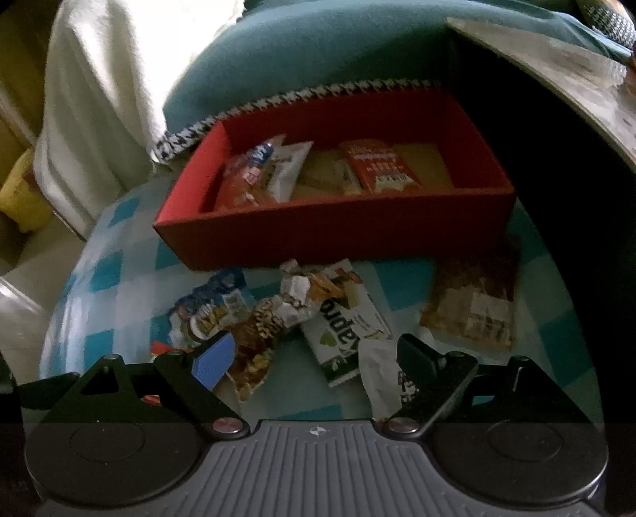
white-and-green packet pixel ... column 346, row 330
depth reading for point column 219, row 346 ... 10.9 cm.
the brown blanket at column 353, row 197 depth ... No brown blanket visible.
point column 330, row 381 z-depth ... 19.3 cm.
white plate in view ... 0.
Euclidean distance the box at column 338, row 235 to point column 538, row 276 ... 18.1 cm.
